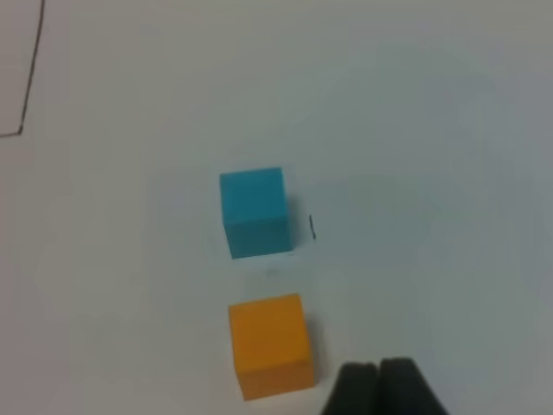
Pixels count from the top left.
Can you tell whether the orange cube @ (272, 352) is broader than 9 cm? No
Would you mind estimating how wide the blue cube @ (253, 194) is? Give it in cm. 3.9 cm
